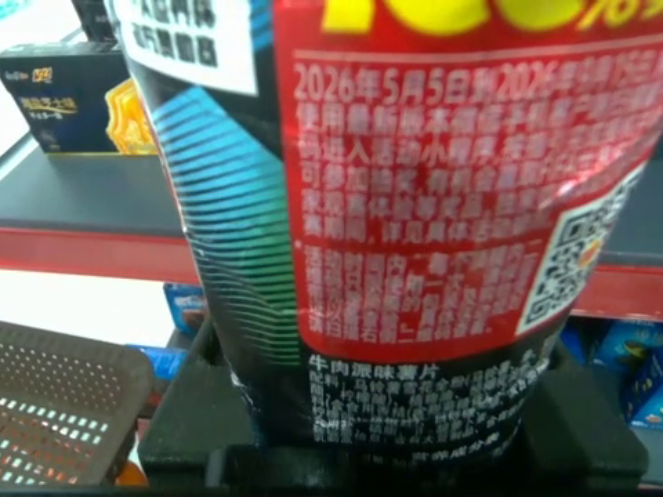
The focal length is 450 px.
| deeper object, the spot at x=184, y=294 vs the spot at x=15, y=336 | the spot at x=184, y=294 |
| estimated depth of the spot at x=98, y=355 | 32.0 centimetres |
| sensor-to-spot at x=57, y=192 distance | 39.8 centimetres |
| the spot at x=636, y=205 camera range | 35.8 centimetres |
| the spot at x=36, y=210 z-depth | 38.0 centimetres |
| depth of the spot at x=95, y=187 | 40.0 centimetres |
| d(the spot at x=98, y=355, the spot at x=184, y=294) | 36.9 centimetres |
